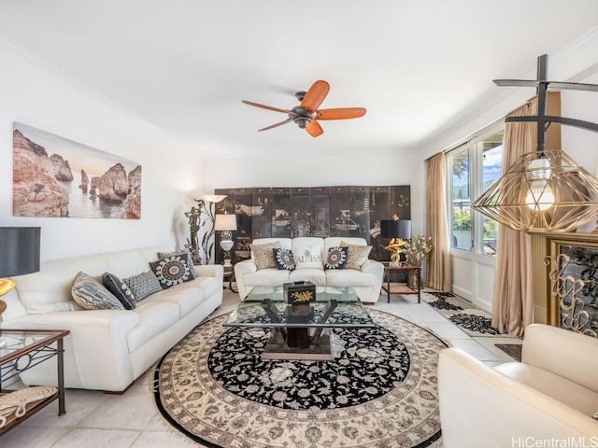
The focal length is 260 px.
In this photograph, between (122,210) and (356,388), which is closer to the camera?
(356,388)

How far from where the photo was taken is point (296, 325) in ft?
7.15

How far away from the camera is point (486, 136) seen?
3.56m

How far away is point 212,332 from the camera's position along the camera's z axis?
297 cm

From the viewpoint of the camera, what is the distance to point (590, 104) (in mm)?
2100

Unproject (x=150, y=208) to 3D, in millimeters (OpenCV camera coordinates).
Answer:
(-2227, -232, 3910)

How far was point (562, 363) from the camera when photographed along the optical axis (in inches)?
53.7

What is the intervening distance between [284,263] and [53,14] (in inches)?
138

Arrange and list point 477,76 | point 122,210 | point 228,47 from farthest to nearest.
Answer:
point 122,210, point 477,76, point 228,47

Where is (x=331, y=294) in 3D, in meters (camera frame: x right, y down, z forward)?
(0.37, 0.81, 3.00)

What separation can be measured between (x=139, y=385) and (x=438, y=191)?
4.88 m

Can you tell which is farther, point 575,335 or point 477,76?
point 477,76

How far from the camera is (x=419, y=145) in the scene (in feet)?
16.4

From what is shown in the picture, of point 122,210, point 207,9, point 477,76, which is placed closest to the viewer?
point 207,9

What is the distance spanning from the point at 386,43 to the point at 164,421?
3155mm

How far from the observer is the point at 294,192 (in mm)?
5328

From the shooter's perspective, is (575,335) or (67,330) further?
(67,330)

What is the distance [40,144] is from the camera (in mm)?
2354

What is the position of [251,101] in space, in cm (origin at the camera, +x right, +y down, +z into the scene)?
(-56, -145, 306)

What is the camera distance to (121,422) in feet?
5.46

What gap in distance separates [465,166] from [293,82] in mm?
3153

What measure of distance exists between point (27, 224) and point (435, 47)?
3730 mm

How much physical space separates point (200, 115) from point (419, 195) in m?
4.30
